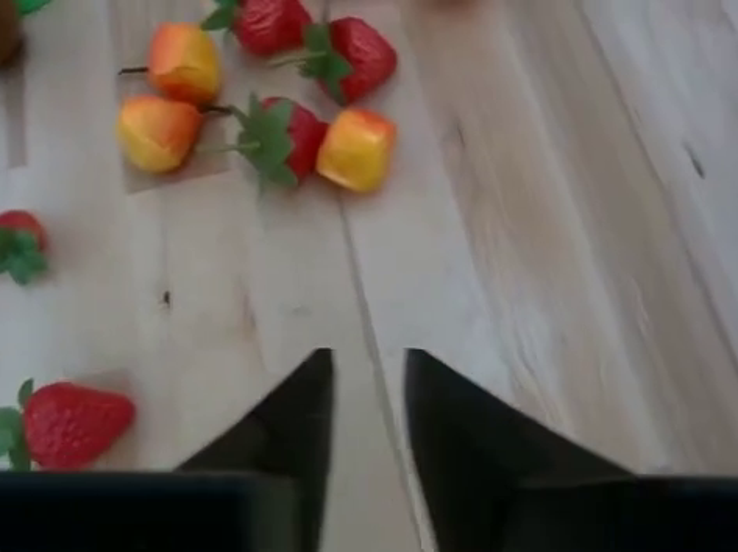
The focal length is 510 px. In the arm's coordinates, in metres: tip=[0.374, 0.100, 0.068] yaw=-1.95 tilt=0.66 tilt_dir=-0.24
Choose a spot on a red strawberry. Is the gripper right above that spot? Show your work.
Red strawberry: pixel (7, 247)
Spot straight below the gripper: (374, 396)
Offset right in the image ≈ -0.140 m
Offset up in the image ≈ 0.055 m
Image right, in the arm's axes = (cos(yaw), sin(yaw)) = (cos(-1.95), sin(-1.95)) = (-0.370, -0.929)
Image up, in the arm's axes = (-sin(yaw), cos(yaw)) = (0.929, -0.370)
Move = offset right * image right + offset up * image up = -0.140 * (-0.370, -0.929) + 0.055 * (0.929, -0.370) = (0.103, 0.110) m
Goal = tip + move = (0.374, 0.100) + (0.103, 0.110) = (0.477, 0.210) m
Length of the move = sqrt(0.103^2 + 0.110^2) = 0.151 m
Lined up (within 0.02 m)? 0.151 >= 0.02, so no
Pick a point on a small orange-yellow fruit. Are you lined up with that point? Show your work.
Small orange-yellow fruit: pixel (159, 122)
Spot straight below the gripper: (374, 396)
Offset right in the image ≈ -0.079 m
Offset up in the image ≈ 0.102 m
Image right, in the arm's axes = (cos(yaw), sin(yaw)) = (cos(-1.95), sin(-1.95)) = (-0.370, -0.929)
Image up, in the arm's axes = (-sin(yaw), cos(yaw)) = (0.929, -0.370)
Move = offset right * image right + offset up * image up = -0.079 * (-0.370, -0.929) + 0.102 * (0.929, -0.370) = (0.124, 0.036) m
Goal = tip + move = (0.374, 0.100) + (0.124, 0.036) = (0.498, 0.136) m
Length of the move = sqrt(0.124^2 + 0.036^2) = 0.129 m
Lined up (within 0.02 m)? 0.129 >= 0.02, so no
